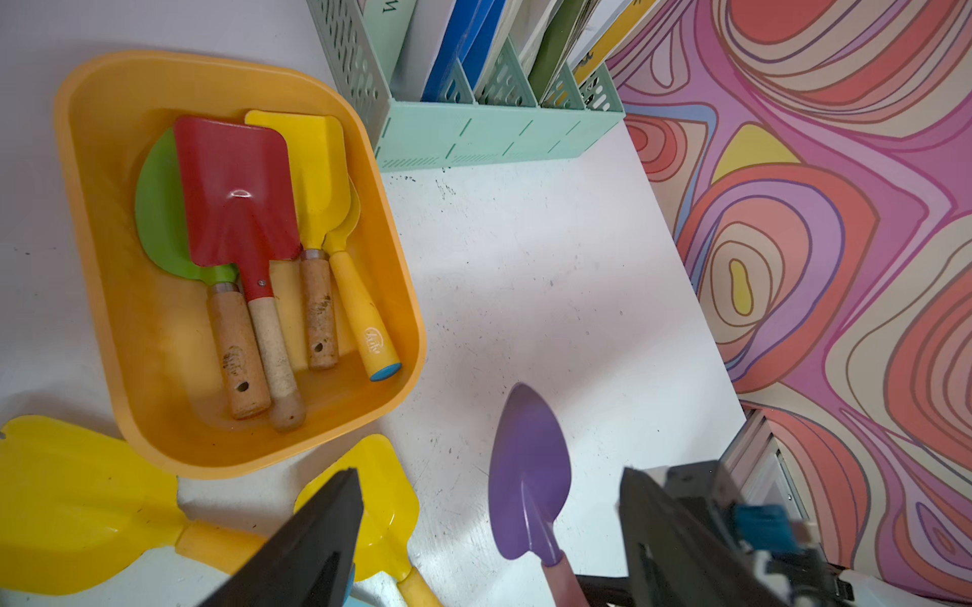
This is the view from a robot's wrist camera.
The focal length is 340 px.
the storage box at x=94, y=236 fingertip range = 0.237 metres
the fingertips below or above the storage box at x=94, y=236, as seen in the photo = below
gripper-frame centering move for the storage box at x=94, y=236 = 0.207 metres left / 0.034 metres up
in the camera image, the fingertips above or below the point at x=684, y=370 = below
